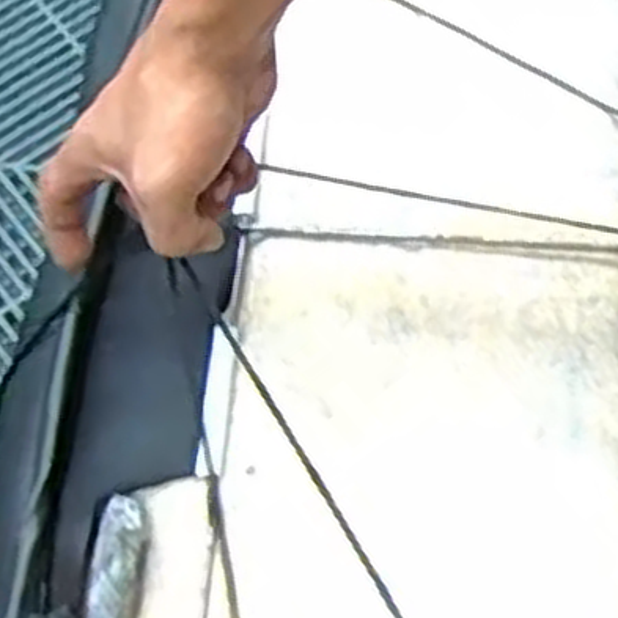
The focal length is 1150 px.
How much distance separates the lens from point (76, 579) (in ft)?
1.819

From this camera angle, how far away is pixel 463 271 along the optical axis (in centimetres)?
60.9

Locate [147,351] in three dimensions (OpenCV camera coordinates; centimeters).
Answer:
(-8.0, 2.1, 59.2)

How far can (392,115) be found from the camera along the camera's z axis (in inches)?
26.70

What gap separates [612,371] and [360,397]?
0.430ft

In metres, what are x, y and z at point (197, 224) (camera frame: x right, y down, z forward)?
(-0.046, -0.036, 0.493)

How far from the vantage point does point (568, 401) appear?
0.578 m

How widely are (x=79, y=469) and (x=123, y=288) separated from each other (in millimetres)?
90

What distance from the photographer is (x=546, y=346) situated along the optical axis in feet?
1.929

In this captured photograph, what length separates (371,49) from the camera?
668 millimetres

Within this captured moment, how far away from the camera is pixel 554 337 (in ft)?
1.938

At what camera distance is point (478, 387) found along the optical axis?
0.579m

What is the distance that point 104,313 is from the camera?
58.7 cm

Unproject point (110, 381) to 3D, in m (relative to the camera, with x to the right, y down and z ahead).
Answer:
(-0.096, 0.035, 0.586)

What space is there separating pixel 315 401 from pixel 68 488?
0.123 m
